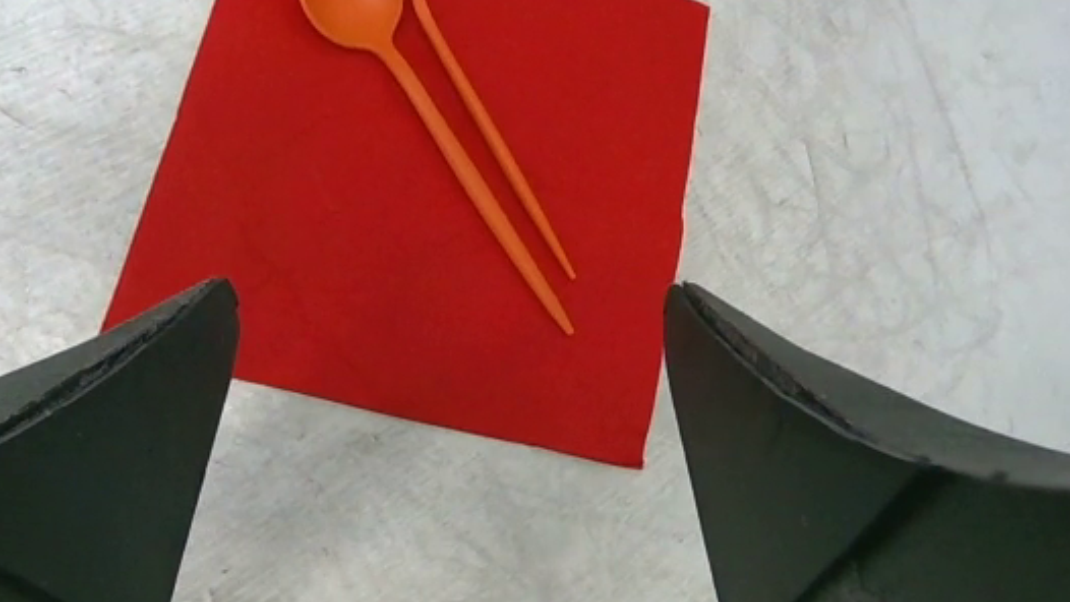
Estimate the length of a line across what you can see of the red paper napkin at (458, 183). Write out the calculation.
Physical size ≈ 19.9 cm
Endpoints: (185, 89), (675, 259)
Apparent size = √((675 - 185)² + (259 - 89)²) = 519 px
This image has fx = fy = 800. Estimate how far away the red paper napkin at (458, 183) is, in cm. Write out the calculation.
Depth = focal length · physical size / apparent size = 800 · 19.9 / 519 = 30.7 cm
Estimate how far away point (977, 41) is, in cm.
39.2
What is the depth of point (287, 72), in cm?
30.2
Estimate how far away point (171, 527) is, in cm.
11.9
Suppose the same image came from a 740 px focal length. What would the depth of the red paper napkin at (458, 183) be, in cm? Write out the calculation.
Depth = focal length · physical size / apparent size = 740 · 19.9 / 519 = 28.4 cm
